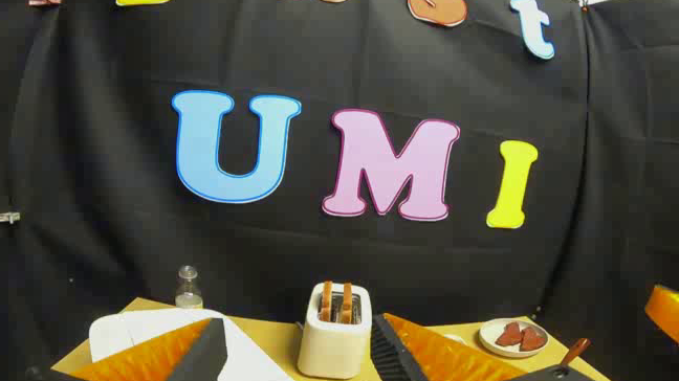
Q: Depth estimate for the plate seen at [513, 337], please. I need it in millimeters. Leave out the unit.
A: 724
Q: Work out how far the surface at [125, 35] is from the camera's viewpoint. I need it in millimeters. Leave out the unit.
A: 709
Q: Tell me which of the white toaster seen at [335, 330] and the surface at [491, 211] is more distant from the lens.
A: surface at [491, 211]
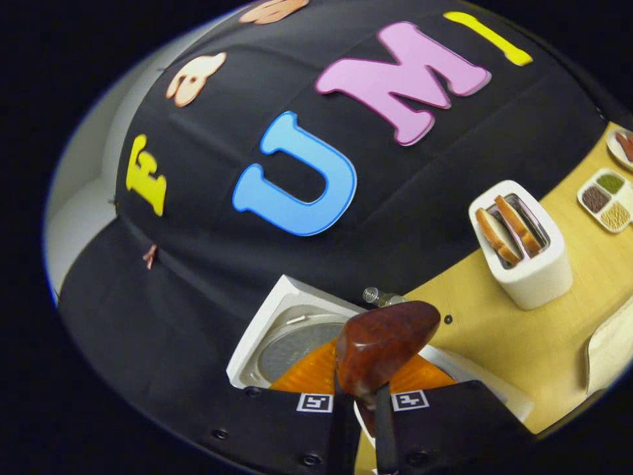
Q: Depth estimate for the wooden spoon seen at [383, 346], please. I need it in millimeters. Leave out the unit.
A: 69
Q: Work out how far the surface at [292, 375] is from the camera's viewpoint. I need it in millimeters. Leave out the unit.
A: 85
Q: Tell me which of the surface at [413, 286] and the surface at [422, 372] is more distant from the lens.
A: surface at [413, 286]
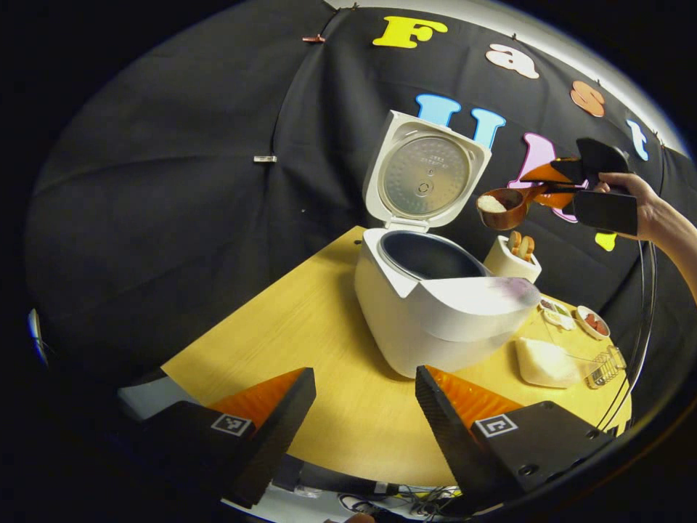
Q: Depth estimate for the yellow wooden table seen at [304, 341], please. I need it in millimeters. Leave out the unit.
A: 351
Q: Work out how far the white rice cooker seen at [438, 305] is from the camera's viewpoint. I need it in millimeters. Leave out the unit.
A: 218
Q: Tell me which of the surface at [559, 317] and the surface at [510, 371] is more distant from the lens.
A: surface at [559, 317]
